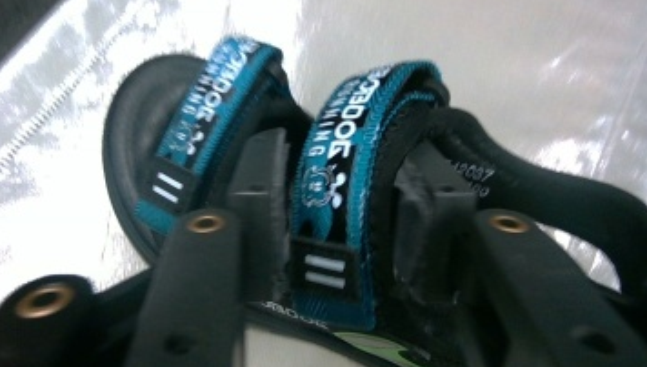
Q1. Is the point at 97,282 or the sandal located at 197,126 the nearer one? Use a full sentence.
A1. Looking at the point at 97,282 and the sandal located at 197,126, what sits nearer the lens is the sandal located at 197,126.

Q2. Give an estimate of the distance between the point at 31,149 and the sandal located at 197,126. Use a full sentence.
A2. Measured point to point, the point at 31,149 and the sandal located at 197,126 are 10 cm apart.

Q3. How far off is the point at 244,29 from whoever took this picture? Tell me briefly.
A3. The depth at the point at 244,29 is 18 cm.

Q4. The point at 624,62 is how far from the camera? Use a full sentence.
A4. From the viewpoint of this photo, the point at 624,62 is 19 cm away.

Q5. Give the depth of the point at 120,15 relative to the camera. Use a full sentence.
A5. The distance from the camera to the point at 120,15 comes out to 17 cm.

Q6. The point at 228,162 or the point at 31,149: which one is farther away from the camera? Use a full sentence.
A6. Of the two, the point at 228,162 and the point at 31,149, the farther is the point at 31,149.

